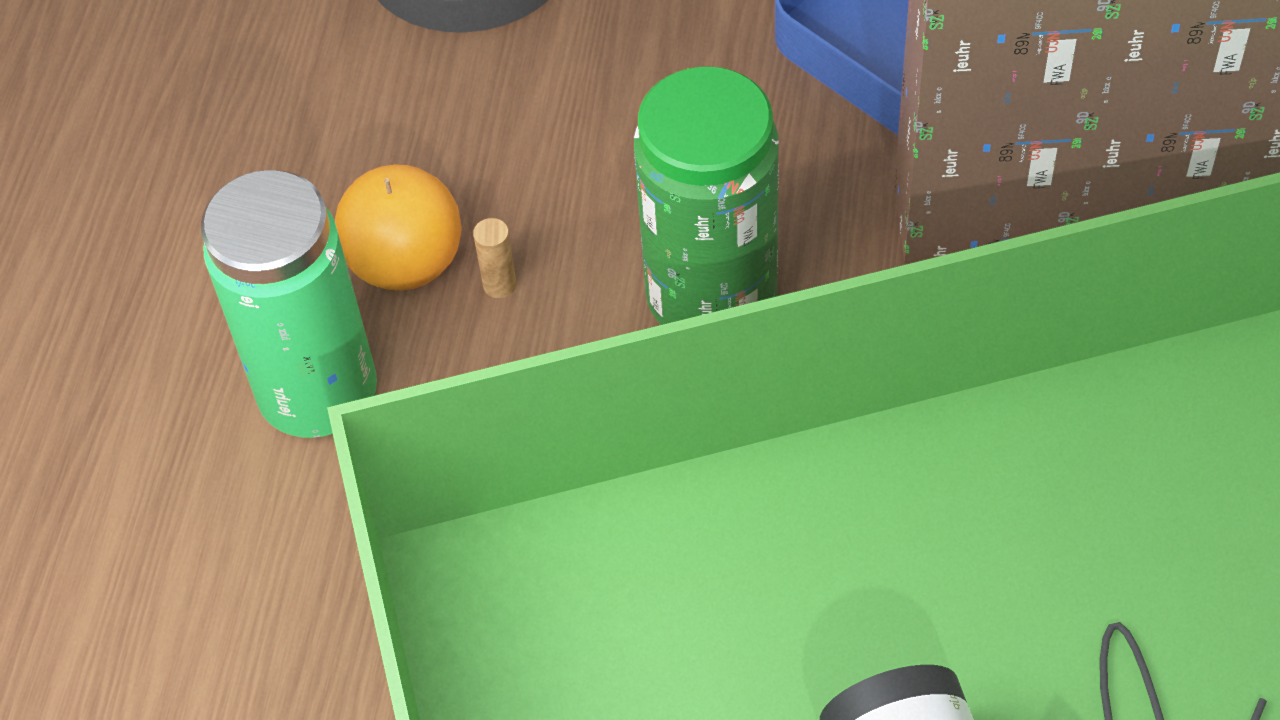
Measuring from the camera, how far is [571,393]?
1032 mm

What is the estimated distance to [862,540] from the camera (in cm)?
108.0

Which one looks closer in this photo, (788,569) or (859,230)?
(788,569)

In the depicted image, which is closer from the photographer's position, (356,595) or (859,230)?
(356,595)

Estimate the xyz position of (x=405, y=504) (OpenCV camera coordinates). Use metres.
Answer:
(-0.114, 0.070, 1.074)

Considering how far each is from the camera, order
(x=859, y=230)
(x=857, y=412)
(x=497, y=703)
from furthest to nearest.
1. (x=859, y=230)
2. (x=857, y=412)
3. (x=497, y=703)

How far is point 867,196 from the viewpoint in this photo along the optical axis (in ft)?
3.93

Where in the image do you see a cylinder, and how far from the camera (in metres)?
(495, 257), 1.143 metres

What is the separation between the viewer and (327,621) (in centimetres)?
107.3

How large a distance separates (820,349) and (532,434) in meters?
0.14

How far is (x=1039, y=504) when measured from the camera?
3.564 feet

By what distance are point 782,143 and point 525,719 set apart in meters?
0.37

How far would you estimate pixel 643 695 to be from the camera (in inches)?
40.96

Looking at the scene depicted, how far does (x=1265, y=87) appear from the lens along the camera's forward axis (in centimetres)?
106.2

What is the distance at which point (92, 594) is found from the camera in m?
1.09

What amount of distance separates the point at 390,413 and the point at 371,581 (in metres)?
0.09

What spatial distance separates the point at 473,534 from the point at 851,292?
227 millimetres

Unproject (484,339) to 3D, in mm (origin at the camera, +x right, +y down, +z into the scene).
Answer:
(-82, -11, 1160)
